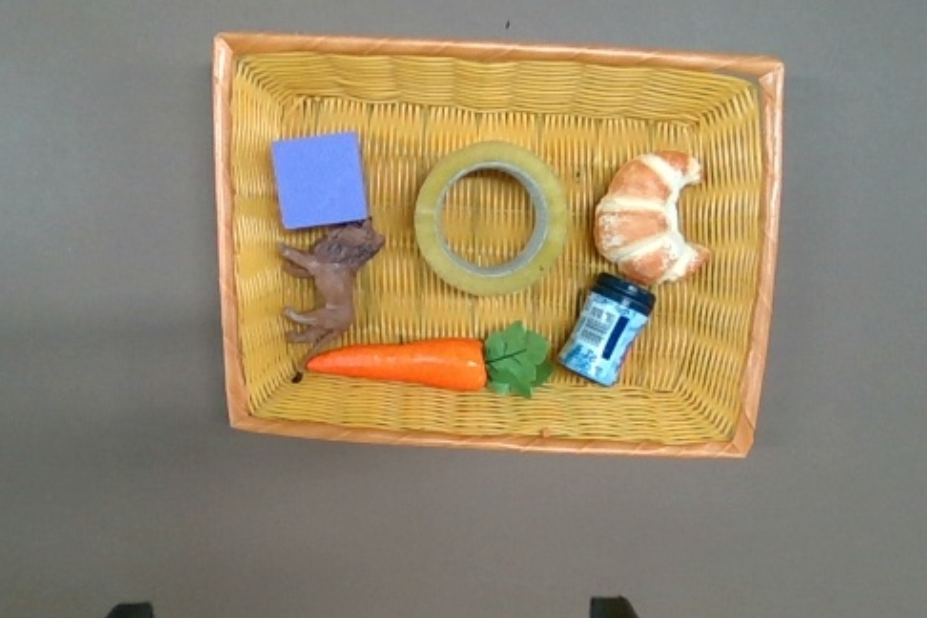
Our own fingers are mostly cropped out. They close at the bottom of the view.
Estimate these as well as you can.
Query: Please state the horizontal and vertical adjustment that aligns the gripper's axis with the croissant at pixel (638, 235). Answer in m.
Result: right: 0.171 m / up: 0.094 m
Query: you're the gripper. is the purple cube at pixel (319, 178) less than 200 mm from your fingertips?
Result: no
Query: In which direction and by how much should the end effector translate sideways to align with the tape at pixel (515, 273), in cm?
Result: right: 8.2 cm
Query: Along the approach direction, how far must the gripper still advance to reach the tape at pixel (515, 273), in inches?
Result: around 15.3 in
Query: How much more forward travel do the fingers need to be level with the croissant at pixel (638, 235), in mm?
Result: around 387 mm
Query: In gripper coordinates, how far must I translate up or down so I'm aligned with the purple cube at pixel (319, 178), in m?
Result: up: 0.133 m
